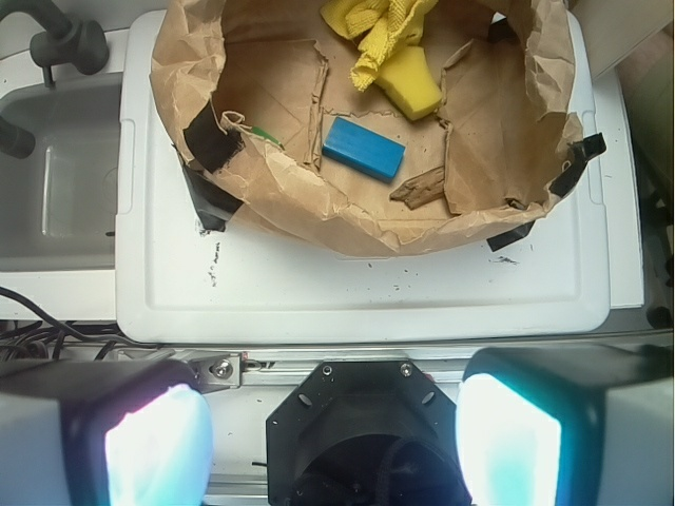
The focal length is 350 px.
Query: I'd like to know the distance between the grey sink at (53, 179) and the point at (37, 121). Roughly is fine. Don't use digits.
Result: Seven centimetres.
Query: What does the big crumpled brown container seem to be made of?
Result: Brown paper
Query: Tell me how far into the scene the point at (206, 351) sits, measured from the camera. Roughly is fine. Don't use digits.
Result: Twenty-eight centimetres.
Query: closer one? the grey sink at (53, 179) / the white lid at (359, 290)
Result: The white lid.
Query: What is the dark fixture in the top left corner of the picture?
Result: It is a dark faucet beside the basin.
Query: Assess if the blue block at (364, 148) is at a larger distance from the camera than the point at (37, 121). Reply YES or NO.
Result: NO.
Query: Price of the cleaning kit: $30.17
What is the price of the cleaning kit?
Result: $30.17
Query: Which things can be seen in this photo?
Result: There is a paper bag holding a blue block, a yellow sponge-like block and a yellow cloth, along with a white lid-like surface, a grey sink, a dark faucet and parts of a gripper.
